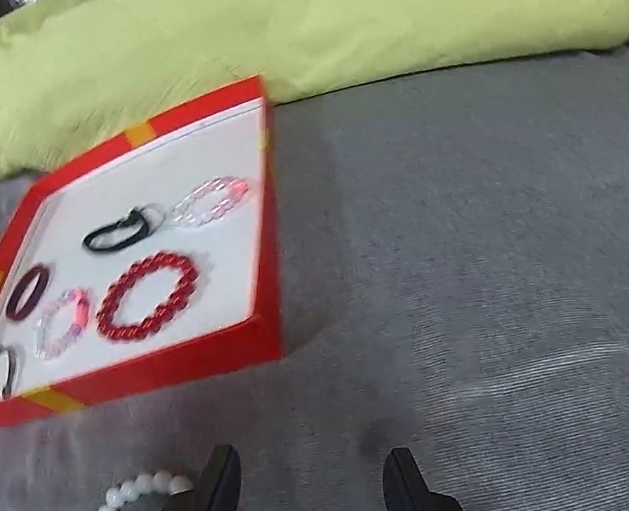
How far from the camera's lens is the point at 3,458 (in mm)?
193

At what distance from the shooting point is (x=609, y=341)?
0.144 m

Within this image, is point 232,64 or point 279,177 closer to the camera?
point 279,177

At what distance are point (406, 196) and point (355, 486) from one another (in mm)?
154

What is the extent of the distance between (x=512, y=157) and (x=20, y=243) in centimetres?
41.4

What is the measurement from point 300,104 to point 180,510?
0.338m

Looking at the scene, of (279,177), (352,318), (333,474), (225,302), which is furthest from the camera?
(279,177)

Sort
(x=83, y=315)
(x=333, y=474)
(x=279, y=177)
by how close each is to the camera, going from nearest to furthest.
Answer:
(x=333, y=474), (x=83, y=315), (x=279, y=177)

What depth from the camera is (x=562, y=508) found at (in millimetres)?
108

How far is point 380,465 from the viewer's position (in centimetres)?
13.8

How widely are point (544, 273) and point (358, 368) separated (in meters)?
0.095

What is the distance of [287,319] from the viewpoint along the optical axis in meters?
0.197

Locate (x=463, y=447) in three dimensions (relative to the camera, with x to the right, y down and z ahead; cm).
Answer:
(5.3, 6.5, 13.4)

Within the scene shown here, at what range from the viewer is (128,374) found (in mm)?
179

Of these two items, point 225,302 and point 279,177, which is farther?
point 279,177

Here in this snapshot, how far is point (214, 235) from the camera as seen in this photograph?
0.822 feet

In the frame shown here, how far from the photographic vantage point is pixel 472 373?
15.3 centimetres

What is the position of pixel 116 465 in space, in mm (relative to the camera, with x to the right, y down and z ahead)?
(-94, 94, 169)

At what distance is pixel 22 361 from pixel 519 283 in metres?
0.305

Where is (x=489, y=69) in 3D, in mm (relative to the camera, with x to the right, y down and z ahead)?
(147, -167, 327)

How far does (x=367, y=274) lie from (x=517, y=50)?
27.8 centimetres

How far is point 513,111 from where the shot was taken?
274 mm
